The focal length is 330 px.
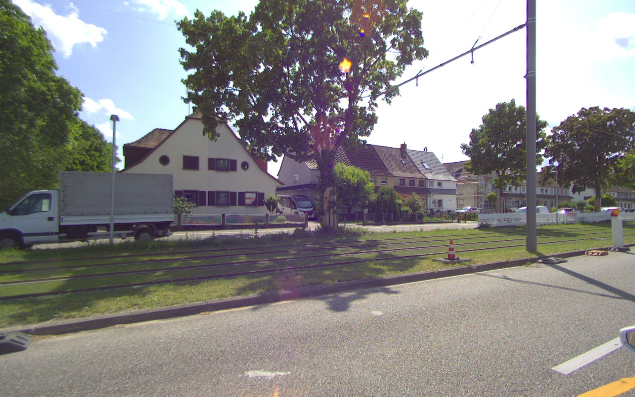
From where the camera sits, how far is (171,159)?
26.3 meters

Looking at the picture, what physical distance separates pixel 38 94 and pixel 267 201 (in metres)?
18.5

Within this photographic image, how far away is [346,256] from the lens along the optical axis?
376 inches

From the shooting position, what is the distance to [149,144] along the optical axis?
1072 inches

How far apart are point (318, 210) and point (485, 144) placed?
15.5 metres

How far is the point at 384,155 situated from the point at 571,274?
40837 millimetres

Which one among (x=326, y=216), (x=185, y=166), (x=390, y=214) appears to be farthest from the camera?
(x=390, y=214)

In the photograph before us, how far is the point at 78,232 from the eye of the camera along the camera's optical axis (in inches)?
470

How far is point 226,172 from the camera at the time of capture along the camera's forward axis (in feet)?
93.7

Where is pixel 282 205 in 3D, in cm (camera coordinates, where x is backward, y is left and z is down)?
(-3697, 426, 54)

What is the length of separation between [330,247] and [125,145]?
2210 centimetres

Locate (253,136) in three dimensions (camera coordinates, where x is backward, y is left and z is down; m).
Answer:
(-17.07, 3.47, -3.24)

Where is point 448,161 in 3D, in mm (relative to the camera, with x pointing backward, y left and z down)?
(-61502, -24267, -7214)

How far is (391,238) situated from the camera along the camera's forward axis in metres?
15.3

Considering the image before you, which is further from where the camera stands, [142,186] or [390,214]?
[390,214]

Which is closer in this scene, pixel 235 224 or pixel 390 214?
pixel 235 224

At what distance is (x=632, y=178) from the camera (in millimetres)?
41510

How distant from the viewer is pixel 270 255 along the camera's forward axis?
392 inches

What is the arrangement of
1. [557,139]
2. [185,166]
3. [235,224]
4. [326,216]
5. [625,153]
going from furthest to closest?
[625,153] > [557,139] > [185,166] > [235,224] > [326,216]

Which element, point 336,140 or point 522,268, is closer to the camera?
point 522,268

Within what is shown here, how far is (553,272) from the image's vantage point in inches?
297

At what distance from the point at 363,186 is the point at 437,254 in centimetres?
2486

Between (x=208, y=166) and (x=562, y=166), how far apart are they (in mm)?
35116
